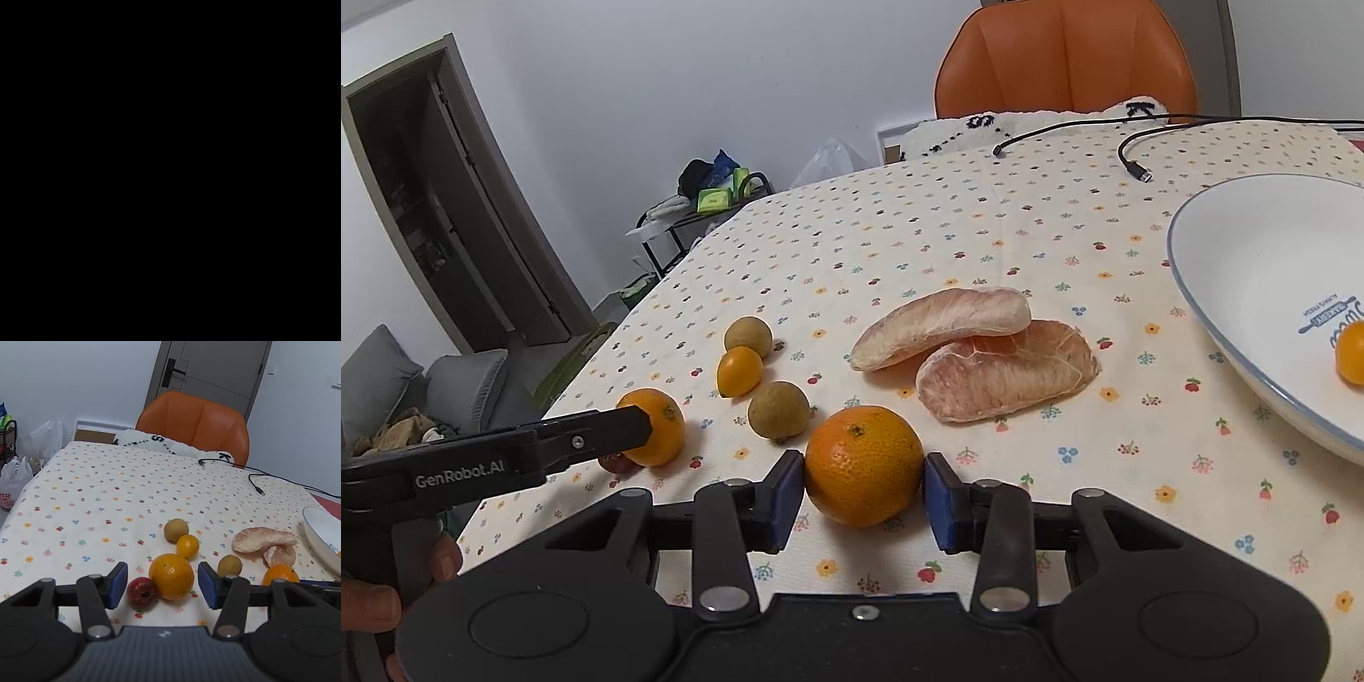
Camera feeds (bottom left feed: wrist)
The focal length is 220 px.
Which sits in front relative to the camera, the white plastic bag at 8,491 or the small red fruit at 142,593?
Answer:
The small red fruit, I think.
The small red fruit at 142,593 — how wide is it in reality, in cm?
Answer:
I'd estimate 2.4 centimeters.
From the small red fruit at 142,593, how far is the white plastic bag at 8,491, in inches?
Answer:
Somewhere around 54.3 inches.
